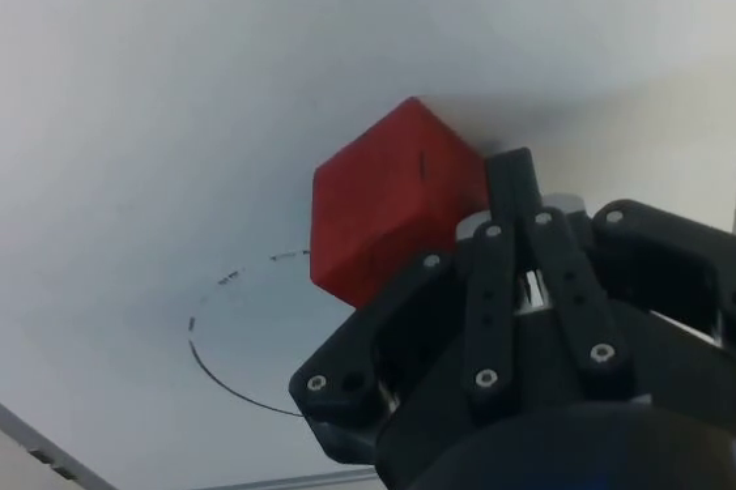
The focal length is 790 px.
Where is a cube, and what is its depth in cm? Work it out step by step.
Position in the image: (399, 212)
Endpoints: (310, 264), (467, 143)
Apparent span = √((467 − 310)² + (264 − 143)²) = 198 px
True span ≈ 6.6 cm
Depth = focal length × true span / apparent span = 790 × 6.6 / 198 = 26.3 cm
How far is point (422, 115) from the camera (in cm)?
25.4
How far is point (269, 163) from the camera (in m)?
0.281
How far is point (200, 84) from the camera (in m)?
0.252
